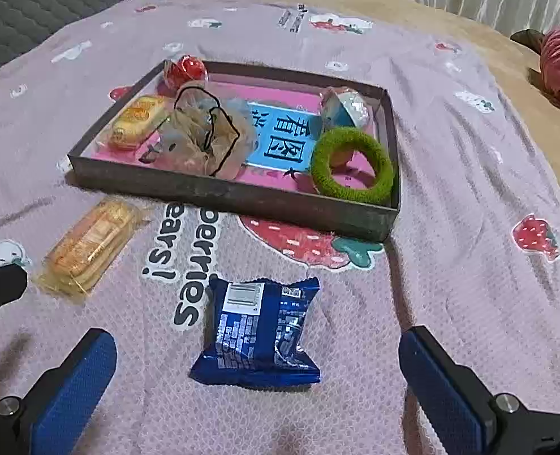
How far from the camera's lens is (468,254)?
0.267m

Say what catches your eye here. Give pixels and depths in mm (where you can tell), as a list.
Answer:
- orange cracker pack (90, 245): 219 mm
- green hair ring (353, 163)
- blue cookie pack (260, 332): 187 mm
- dark tray (229, 194): 278 mm

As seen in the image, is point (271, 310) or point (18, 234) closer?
point (271, 310)

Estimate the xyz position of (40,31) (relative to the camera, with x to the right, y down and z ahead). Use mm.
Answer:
(-596, -503, 618)

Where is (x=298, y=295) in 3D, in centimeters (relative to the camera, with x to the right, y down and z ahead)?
(1.1, 4.1, 20.8)

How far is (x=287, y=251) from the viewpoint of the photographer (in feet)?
0.868

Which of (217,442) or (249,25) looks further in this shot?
(249,25)

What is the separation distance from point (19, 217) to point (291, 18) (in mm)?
662

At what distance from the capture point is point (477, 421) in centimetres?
6.4

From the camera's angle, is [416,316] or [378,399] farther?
[416,316]

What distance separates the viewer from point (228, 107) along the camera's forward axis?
11.90 inches

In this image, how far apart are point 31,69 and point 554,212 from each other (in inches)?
32.80

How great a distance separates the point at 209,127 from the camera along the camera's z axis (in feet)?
1.012

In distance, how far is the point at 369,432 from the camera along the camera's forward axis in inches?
6.61

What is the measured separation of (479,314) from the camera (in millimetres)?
225

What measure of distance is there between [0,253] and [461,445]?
1.065 feet

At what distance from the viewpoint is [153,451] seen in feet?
0.480

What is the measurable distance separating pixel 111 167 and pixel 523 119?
64.9cm
